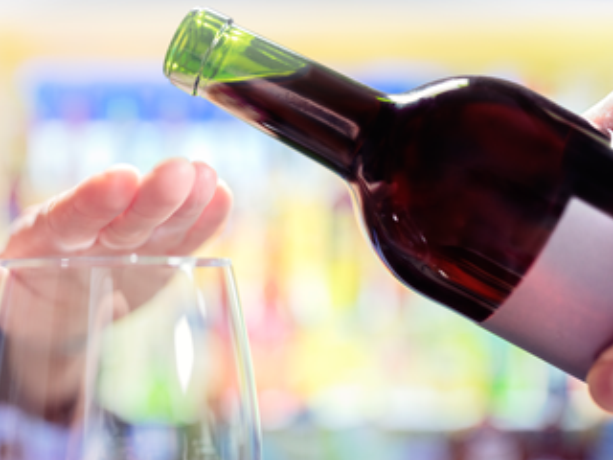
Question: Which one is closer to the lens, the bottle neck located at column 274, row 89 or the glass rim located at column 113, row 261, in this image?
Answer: The glass rim.

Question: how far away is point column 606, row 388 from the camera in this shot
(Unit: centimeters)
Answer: 35.0 cm.

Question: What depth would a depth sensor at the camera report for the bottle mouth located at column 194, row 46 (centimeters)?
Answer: 42.2 cm.

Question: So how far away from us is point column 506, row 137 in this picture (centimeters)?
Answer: 39.4 cm.

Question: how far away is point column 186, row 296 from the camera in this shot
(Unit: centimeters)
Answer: 35.6 cm.

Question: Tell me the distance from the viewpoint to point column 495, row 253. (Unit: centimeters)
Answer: 39.2 cm.

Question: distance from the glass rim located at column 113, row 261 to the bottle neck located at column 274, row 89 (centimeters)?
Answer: 10.7 cm.

